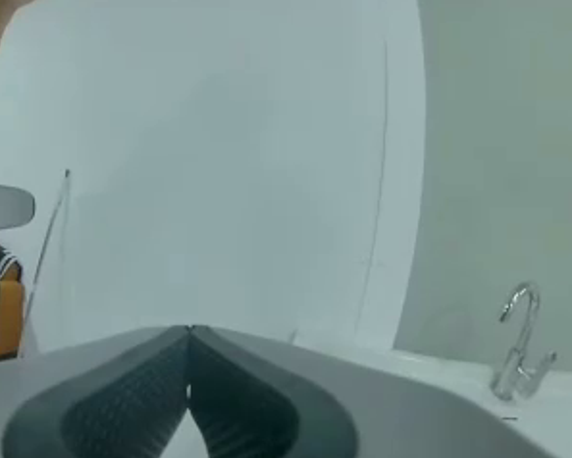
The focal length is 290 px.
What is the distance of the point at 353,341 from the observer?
71.3 cm

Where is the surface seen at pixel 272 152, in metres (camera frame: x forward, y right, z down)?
(0.749, -0.030, -0.197)

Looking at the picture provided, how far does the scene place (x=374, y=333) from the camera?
70.4 cm

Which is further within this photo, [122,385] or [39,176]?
[39,176]

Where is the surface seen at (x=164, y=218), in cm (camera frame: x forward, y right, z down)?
(82.3, -36.2, -2.7)

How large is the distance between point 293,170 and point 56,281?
104.2cm

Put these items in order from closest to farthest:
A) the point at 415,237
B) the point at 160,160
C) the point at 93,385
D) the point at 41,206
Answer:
the point at 93,385, the point at 415,237, the point at 160,160, the point at 41,206

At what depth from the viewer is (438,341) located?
0.833m

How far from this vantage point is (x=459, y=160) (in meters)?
0.790

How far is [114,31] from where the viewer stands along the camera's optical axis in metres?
0.869

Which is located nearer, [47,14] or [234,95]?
[234,95]

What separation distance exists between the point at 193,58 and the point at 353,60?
489 millimetres

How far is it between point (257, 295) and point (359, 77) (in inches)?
24.17

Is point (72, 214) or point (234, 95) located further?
point (72, 214)

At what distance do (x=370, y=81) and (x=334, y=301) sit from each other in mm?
542

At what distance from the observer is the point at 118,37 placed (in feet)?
2.832

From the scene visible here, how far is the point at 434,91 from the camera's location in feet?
2.576

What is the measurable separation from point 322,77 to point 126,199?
2.346 feet

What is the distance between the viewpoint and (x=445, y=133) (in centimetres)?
79.0

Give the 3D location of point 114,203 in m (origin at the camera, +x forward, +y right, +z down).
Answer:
(0.869, -0.579, -0.080)

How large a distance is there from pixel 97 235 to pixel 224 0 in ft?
3.084

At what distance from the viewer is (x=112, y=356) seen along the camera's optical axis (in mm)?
74

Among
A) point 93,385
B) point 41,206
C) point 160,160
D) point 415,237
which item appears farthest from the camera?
point 41,206
